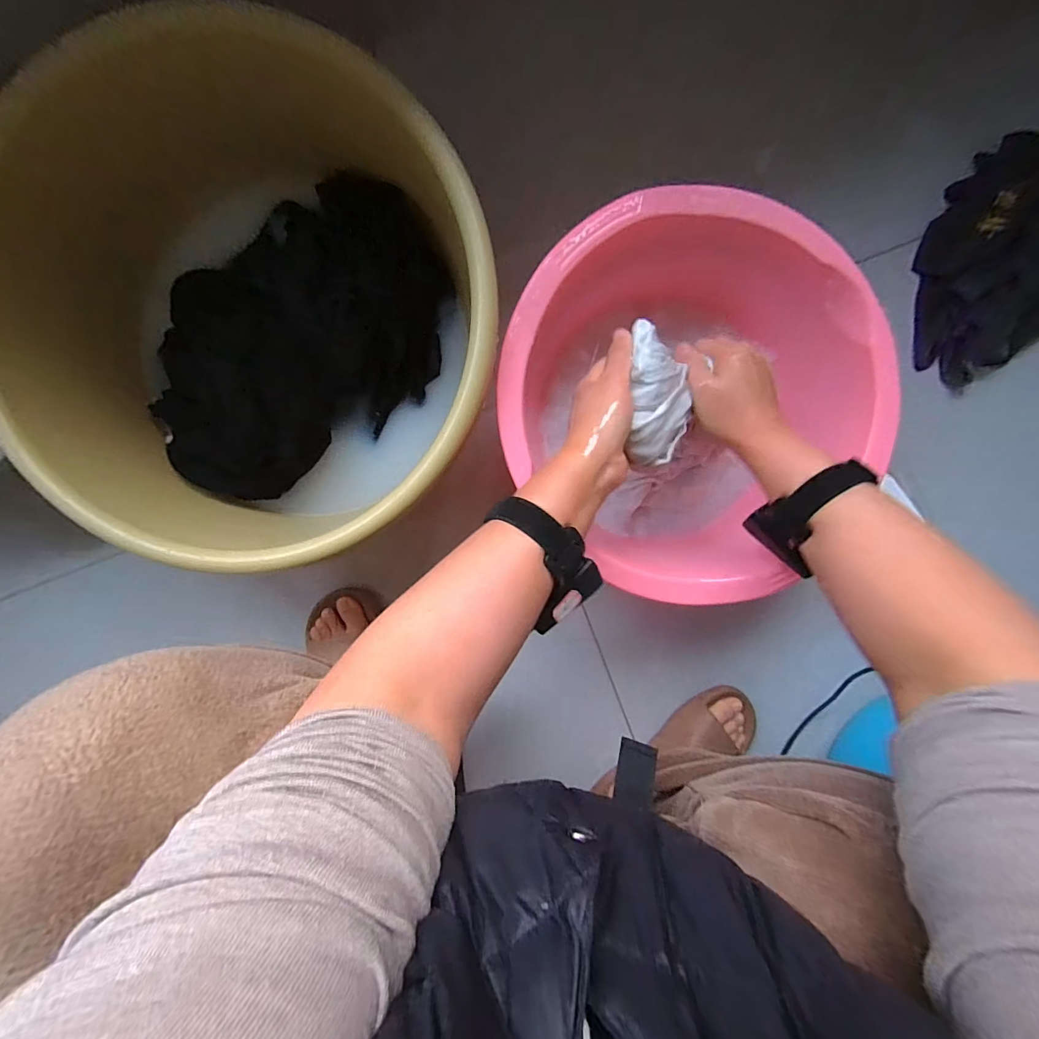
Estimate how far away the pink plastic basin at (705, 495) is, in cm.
47.6
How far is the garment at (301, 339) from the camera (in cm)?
49.6
